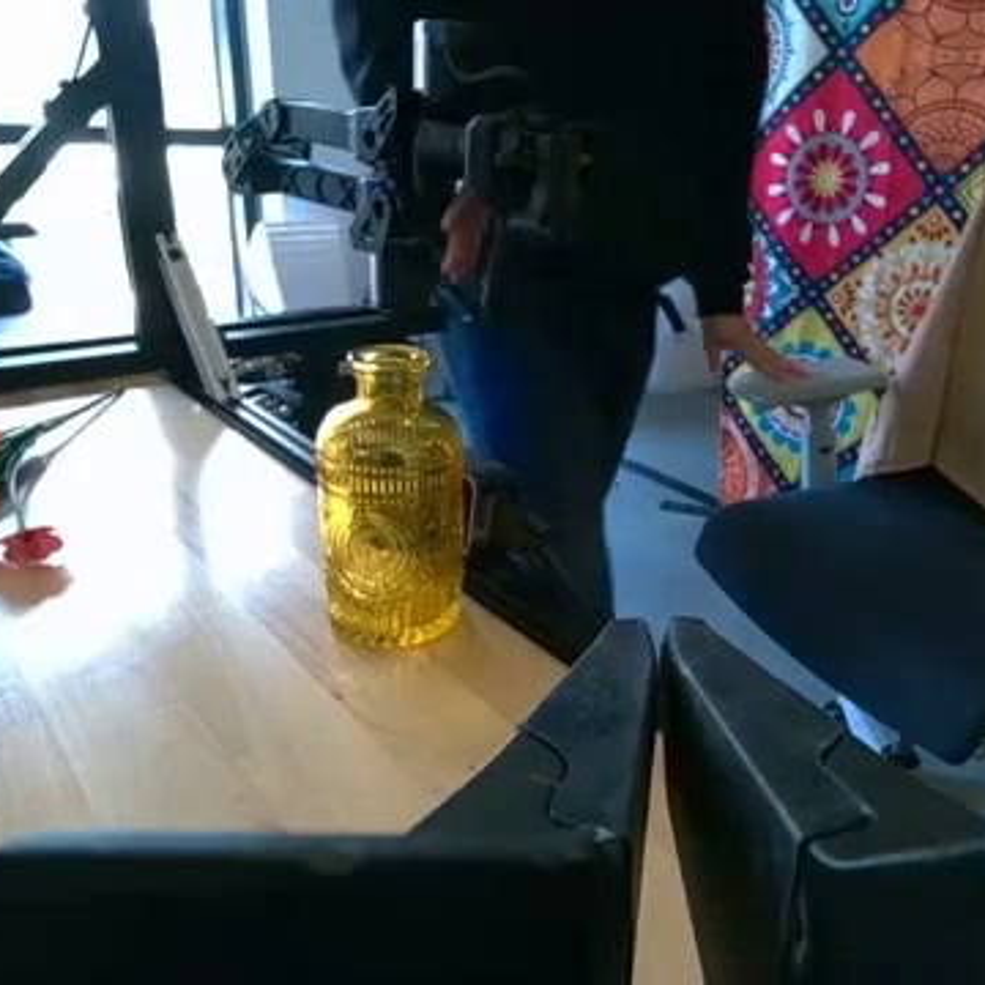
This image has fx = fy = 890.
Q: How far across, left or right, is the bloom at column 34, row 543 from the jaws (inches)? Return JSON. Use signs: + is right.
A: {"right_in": -11.5}
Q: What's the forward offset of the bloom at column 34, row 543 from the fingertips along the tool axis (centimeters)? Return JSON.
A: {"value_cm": 31.8}
